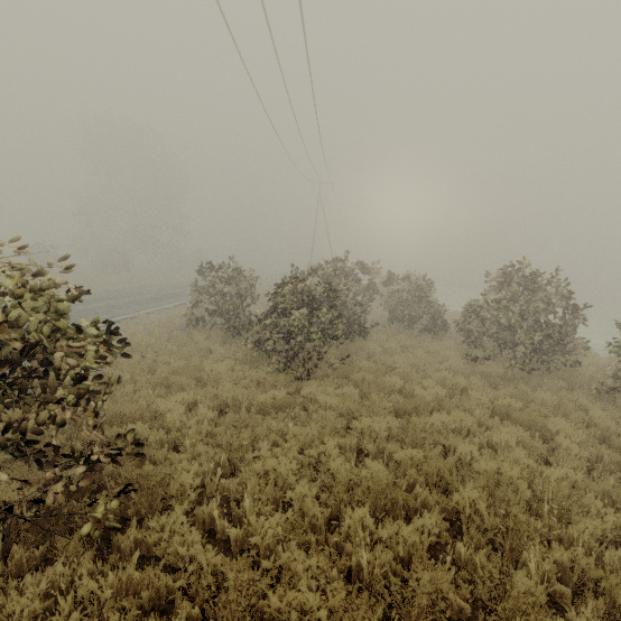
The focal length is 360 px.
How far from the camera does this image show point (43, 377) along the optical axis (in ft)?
13.8

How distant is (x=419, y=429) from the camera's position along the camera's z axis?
672 centimetres

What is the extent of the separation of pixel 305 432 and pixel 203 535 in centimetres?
234

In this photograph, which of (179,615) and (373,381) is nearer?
(179,615)

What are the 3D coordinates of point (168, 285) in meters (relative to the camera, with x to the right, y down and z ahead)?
(-11.92, -2.10, 29.91)

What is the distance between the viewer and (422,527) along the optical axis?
476 centimetres

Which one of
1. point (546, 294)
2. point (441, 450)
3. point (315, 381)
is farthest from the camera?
point (546, 294)

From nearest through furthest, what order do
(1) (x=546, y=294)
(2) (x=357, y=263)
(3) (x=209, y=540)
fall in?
(3) (x=209, y=540) → (1) (x=546, y=294) → (2) (x=357, y=263)

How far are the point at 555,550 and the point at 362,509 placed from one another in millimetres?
2327

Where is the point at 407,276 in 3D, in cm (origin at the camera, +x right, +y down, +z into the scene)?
(430, -152, 1601)

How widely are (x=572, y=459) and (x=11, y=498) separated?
8.46 meters

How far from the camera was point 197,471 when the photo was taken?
5453mm

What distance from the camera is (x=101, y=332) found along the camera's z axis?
454 cm

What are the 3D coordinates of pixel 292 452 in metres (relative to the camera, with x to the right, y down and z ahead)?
(-0.31, 2.35, 5.98)

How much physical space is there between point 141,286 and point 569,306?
2734cm

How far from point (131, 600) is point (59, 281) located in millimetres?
3261

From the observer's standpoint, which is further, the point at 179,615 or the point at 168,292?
the point at 168,292

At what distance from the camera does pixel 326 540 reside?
15.1 ft

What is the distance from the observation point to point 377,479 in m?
4.94

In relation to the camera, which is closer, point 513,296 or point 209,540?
point 209,540

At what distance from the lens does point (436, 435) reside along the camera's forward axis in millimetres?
7006
